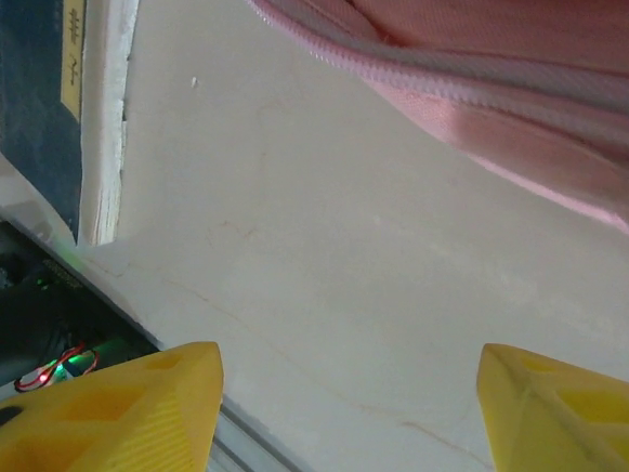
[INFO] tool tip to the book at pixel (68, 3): 23 cm.
